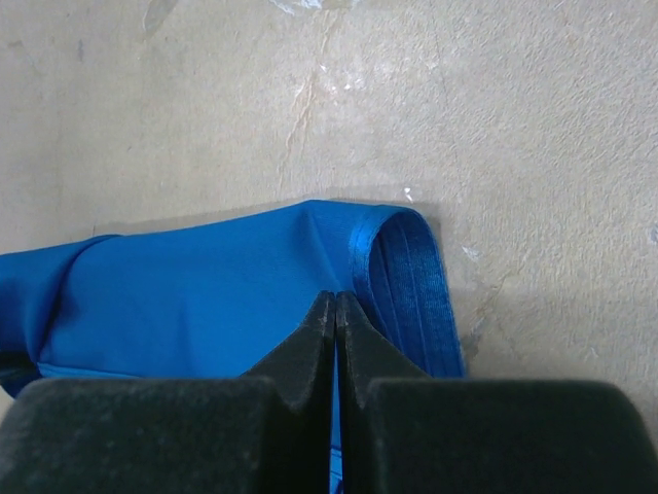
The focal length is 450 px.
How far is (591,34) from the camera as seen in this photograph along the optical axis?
11.1 cm

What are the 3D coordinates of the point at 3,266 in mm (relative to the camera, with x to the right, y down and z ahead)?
(-183, 11, 253)

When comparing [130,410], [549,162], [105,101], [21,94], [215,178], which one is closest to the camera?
[130,410]

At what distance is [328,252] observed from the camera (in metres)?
0.151

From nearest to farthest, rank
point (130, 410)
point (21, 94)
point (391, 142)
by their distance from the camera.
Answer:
point (130, 410) < point (391, 142) < point (21, 94)

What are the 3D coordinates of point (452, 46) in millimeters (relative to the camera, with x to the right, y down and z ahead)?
(36, -58, 130)

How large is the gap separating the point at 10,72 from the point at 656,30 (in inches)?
12.70

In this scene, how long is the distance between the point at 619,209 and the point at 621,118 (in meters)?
0.022

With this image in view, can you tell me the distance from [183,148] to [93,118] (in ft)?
0.232

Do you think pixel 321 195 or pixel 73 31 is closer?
pixel 321 195

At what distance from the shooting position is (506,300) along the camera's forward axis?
127 mm

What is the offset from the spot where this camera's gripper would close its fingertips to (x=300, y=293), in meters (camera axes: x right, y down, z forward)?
(-0.012, -0.001, 0.011)

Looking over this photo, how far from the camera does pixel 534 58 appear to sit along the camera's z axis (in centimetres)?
11.8

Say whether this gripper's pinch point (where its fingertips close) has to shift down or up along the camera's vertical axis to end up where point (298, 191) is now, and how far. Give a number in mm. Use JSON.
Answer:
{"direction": "up", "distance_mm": 38}

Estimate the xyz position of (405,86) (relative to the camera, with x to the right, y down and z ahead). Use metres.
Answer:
(0.024, -0.050, 0.139)

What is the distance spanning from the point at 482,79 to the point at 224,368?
145 millimetres

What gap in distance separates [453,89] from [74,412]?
0.127m

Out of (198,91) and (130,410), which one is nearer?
(130,410)

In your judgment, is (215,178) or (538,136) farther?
(215,178)

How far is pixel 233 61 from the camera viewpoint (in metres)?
0.175

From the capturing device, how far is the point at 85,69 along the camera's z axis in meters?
0.230

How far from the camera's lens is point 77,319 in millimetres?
241

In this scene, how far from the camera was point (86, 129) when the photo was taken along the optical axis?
0.234m

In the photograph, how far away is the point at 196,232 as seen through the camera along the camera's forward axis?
187 millimetres

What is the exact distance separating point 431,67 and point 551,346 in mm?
88

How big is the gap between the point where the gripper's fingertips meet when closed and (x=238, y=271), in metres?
0.047

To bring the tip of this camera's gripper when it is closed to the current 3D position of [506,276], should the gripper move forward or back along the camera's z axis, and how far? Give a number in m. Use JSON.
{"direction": "back", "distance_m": 0.022}
